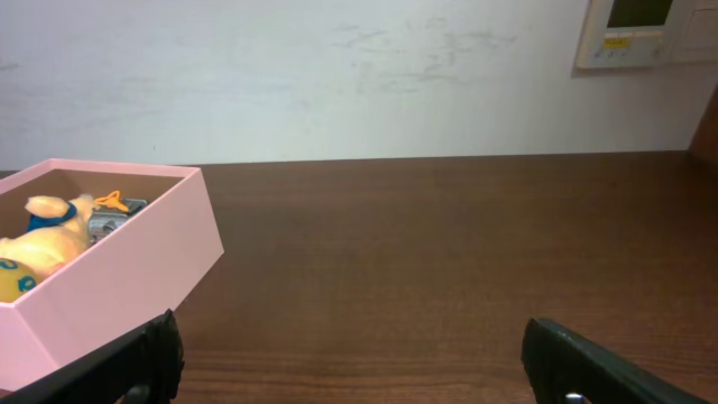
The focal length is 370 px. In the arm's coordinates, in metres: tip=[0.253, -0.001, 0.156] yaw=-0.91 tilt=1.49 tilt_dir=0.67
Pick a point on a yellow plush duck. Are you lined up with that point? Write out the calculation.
Yellow plush duck: at (53, 241)
Spot straight below the gripper: below the picture
Gap right in the picture ~ -0.283 m
Gap up in the picture ~ 0.201 m
Picture right, in the arm's axes = (cos(yaw), sin(yaw)) = (cos(-0.91), sin(-0.91)) = (0.614, -0.790)
Picture up, in the arm's axes = (-sin(yaw), cos(yaw)) = (0.790, 0.614)
Move = gap right * picture right + gap up * picture up = -0.283 * (0.614, -0.790) + 0.201 * (0.790, 0.614) = (-0.015, 0.347) m
Goal = tip + move = (0.253, -0.001) + (-0.015, 0.347) = (0.238, 0.346) m
Length of the move = sqrt((-0.015)**2 + 0.347**2) = 0.347 m
Lined up (within 0.02 m)? 0.347 >= 0.02, so no
